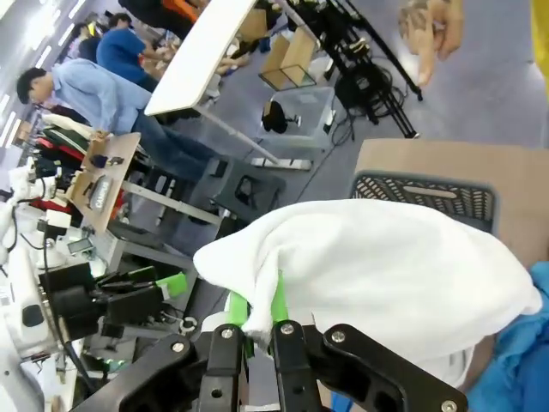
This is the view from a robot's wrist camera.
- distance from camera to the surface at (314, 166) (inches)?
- Its depth is about 73.9 in.
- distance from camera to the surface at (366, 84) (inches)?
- Its depth is about 69.5 in.
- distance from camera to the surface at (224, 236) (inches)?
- Its depth is about 83.4 in.
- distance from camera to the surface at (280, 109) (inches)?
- Its depth is about 79.1 in.
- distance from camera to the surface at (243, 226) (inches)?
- Its depth is about 80.3 in.
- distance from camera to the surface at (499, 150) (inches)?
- Its depth is about 16.7 in.
